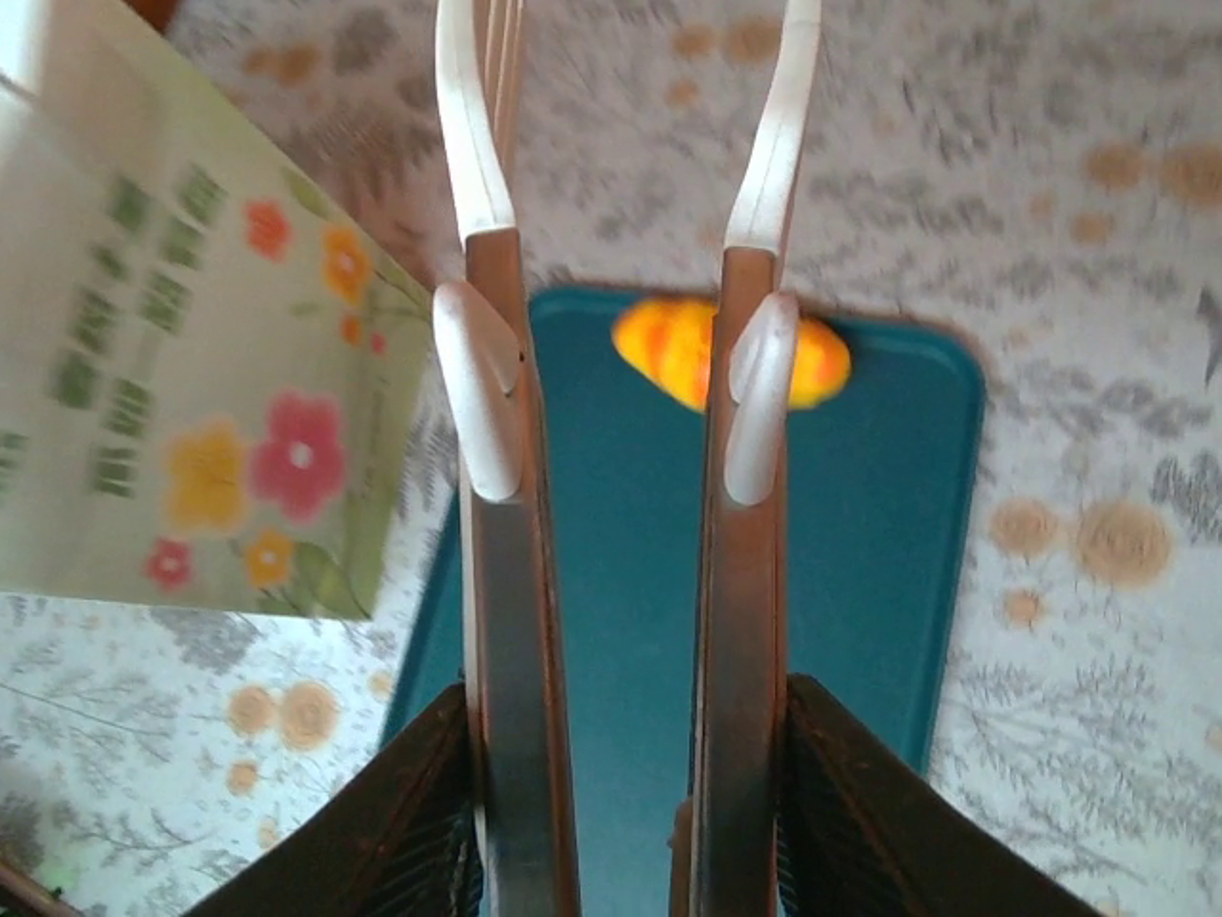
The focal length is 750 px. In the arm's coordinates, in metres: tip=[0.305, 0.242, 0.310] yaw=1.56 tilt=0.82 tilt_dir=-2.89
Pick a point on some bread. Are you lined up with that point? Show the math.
Bread: at (667, 350)
Where the gripper would land if it went straight down: (629, 714)
Error right in the image ≈ -0.044 m (measured parallel to the ground, though from here the point appears right of the landing spot)
Error up in the image ≈ 0.178 m
Image right, in the arm's axes = (cos(yaw), sin(yaw)) = (cos(1.56), sin(1.56)) = (0.011, 1.000)
Image up, in the arm's axes = (-sin(yaw), cos(yaw)) = (-1.000, 0.011)
Move = error right × image right + error up × image up = -0.044 × (0.011, 1.000) + 0.178 × (-1.000, 0.011) = (-0.178, -0.042) m
New position = tip + move = (0.305, 0.242) + (-0.178, -0.042) = (0.127, 0.200) m
Distance to move = √((-0.178)² + (-0.042)²) = 0.183 m
Lined up (within 0.02 m)? 0.183 ≥ 0.02, so no
